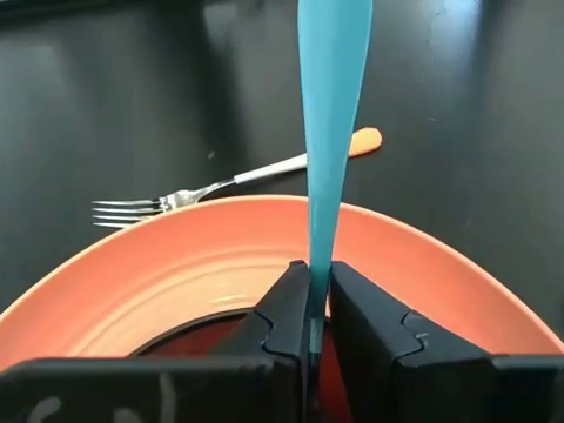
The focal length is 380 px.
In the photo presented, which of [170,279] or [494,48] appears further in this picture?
[494,48]

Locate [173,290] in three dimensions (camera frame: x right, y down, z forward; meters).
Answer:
(-0.051, 0.037, 0.179)

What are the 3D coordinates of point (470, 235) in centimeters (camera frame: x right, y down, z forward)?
(10.2, 1.3, 20.2)

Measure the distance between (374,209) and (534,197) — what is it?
0.296ft

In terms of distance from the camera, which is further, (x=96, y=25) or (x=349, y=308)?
(x=96, y=25)

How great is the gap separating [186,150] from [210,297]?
119 mm

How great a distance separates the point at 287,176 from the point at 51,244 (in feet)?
0.48

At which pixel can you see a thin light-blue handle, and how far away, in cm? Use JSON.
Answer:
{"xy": [329, 141], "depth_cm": 8.0}

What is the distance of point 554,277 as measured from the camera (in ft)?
0.60

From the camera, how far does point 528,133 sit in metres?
0.24

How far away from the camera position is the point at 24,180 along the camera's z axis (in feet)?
0.85

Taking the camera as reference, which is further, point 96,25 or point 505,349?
point 96,25

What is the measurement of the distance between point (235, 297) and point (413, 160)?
5.47 inches

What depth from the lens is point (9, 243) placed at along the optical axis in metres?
0.23

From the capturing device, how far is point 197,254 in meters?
0.18

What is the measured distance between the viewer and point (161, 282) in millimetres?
179

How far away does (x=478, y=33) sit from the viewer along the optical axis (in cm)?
30.7

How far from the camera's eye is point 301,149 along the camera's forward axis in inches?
9.82
